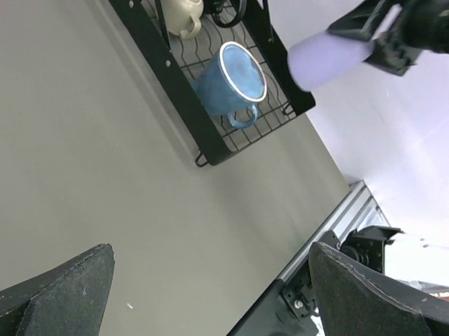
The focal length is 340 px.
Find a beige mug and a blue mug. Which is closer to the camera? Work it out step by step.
Beige mug: at (183, 12), depth ~ 51.3 cm
Blue mug: at (230, 86), depth ~ 46.2 cm
Depths: 46.2 < 51.3
Answer: blue mug
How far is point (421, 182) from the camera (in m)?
0.731
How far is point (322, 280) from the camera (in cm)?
13.1
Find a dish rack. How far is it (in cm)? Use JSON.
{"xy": [173, 58], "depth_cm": 47.0}
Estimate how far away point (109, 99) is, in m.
0.470
